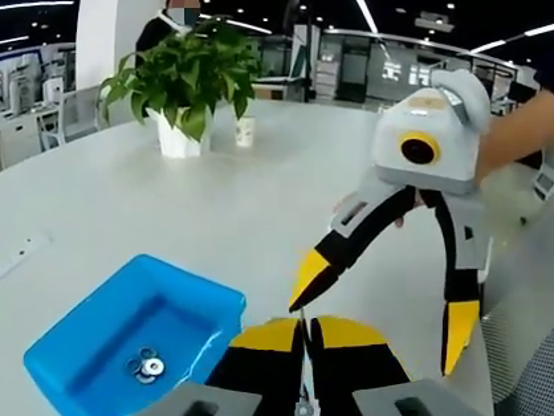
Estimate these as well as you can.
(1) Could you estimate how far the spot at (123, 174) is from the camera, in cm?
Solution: 56.4 cm
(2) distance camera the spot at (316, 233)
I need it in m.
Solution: 0.390 m
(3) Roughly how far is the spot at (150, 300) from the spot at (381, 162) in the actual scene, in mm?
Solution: 249 mm
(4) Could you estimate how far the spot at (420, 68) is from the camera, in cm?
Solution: 443.6 cm
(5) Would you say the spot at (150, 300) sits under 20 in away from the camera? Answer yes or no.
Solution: yes
